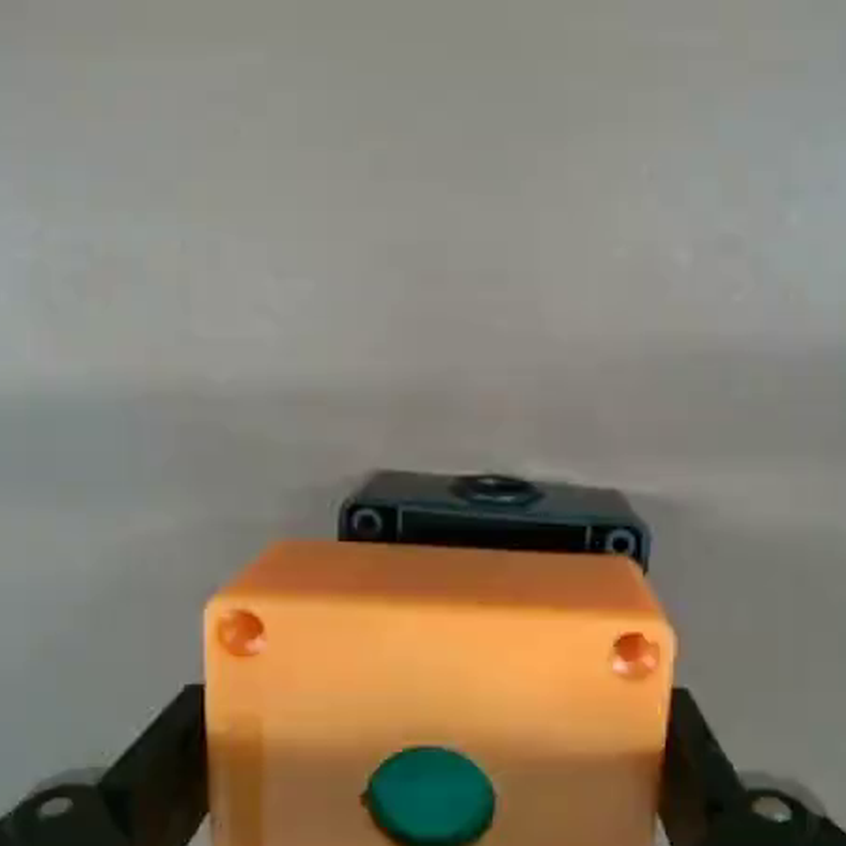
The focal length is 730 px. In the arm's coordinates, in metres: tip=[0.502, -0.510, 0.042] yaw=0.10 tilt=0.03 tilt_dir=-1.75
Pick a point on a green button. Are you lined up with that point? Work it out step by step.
Green button: pixel (429, 792)
Going straight down, the gripper lands at: (442, 698)
Offset right in the image ~ 0.001 m
Offset up in the image ~ 0.004 m
Image right, in the arm's axes = (cos(yaw), sin(yaw)) = (cos(0.10), sin(0.10)) = (0.995, 0.100)
Image up, in the arm's axes = (-sin(yaw), cos(yaw)) = (-0.100, 0.995)
Move = offset right * image right + offset up * image up = 0.001 * (0.995, 0.100) + 0.004 * (-0.100, 0.995) = (0.001, 0.004) m
Target = tip + move = (0.502, -0.510) + (0.001, 0.004) = (0.503, -0.506) m
Distance to move = sqrt(0.001**2 + 0.004**2) = 0.004 m
Lined up (within 0.02 m)? 0.004 < 0.02, so yes
